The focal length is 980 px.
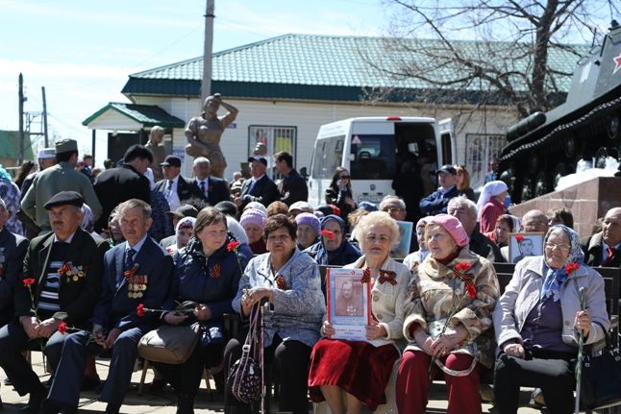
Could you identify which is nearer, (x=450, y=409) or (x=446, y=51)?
(x=450, y=409)

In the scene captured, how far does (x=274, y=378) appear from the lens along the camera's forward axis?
679cm

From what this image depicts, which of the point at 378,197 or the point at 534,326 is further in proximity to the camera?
the point at 378,197

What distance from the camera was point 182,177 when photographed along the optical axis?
1145cm

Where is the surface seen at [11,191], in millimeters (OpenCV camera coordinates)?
(-3103, -160, 10102)

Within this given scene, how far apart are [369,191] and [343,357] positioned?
1129 cm

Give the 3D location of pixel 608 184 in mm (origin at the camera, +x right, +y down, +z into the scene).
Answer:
(3885, -287, 12845)

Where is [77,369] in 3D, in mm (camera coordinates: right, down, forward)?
(-1560, 1087, 6509)

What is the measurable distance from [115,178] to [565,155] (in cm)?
912

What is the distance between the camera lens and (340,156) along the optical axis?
17.6 metres

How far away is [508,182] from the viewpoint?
62.5 ft

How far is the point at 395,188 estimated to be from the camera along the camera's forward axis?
16431mm

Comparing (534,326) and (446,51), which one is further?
(446,51)

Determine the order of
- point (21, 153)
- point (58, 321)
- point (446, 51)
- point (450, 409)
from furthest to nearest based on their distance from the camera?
point (21, 153), point (446, 51), point (58, 321), point (450, 409)

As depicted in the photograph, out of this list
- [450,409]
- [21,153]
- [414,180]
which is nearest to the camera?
[450,409]

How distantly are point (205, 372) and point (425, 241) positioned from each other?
6.49 feet

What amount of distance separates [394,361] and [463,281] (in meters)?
0.67

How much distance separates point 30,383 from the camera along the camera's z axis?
268 inches

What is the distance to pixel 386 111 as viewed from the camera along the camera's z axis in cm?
3066

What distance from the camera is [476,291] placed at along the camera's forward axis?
19.9ft

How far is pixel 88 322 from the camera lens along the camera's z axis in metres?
6.94

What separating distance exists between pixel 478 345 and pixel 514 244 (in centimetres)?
180

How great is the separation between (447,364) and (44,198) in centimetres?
461
